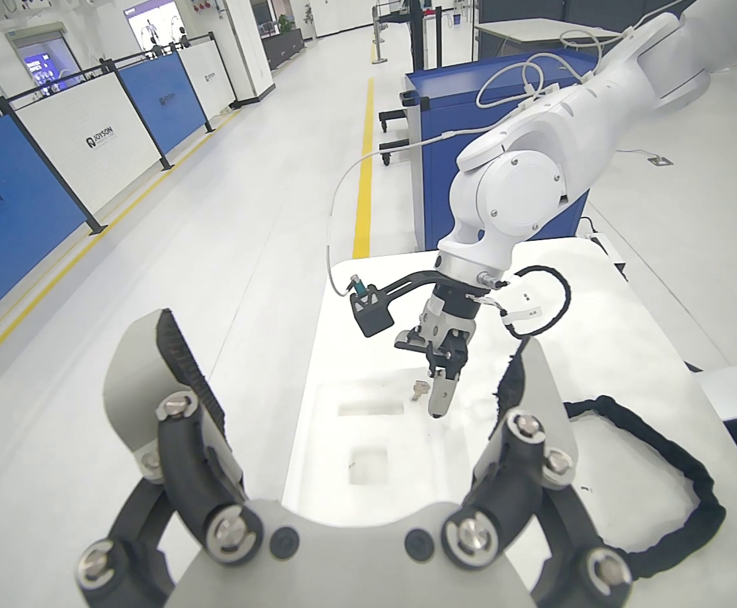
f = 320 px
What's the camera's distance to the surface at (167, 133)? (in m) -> 3.870m
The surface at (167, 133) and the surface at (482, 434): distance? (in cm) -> 494.6cm
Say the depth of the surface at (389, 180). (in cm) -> 250.2cm
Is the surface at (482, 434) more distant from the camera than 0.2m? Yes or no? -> Yes
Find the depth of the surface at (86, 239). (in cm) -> 275.9cm
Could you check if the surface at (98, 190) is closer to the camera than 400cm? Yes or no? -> Yes
